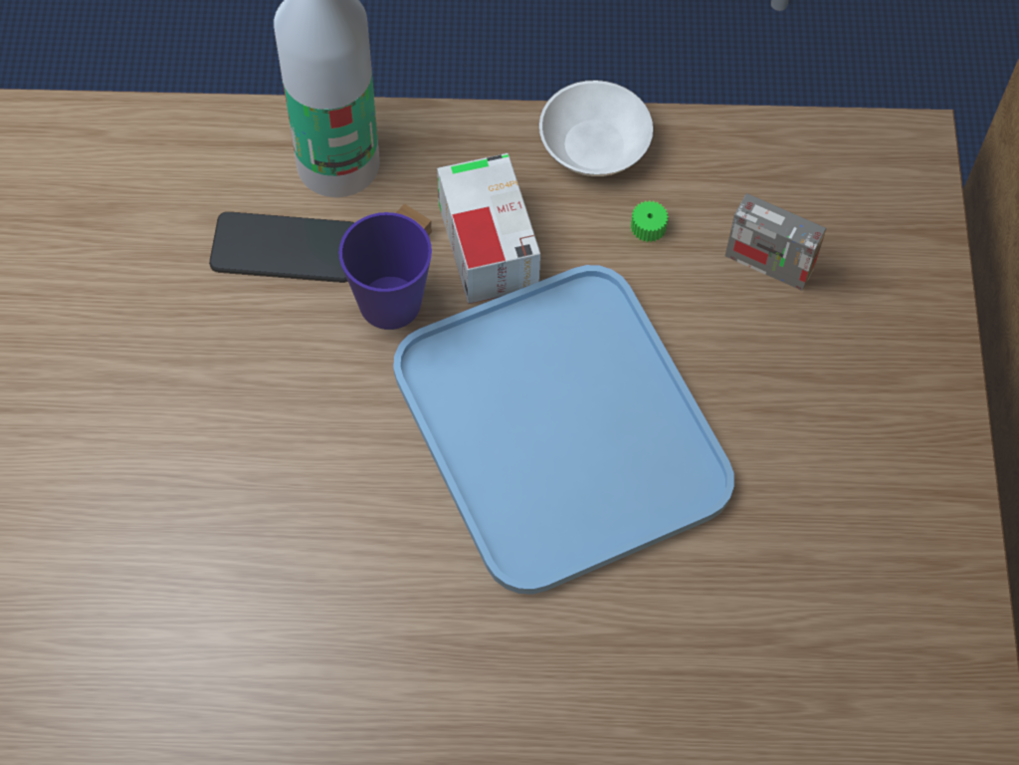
> How far is the box @ (774, 241) from the phone @ (279, 246)?
About 50 cm.
> How far is the point at (699, 110) from the cup @ (386, 265)?
About 39 cm.
> How far is the point at (645, 5) from the point at (390, 87)?
About 46 cm.
> How far is the point at (451, 232) from the point at (817, 145)?
About 41 cm.
> How far is the point at (936, 531) from the point at (352, 505)?
About 56 cm.
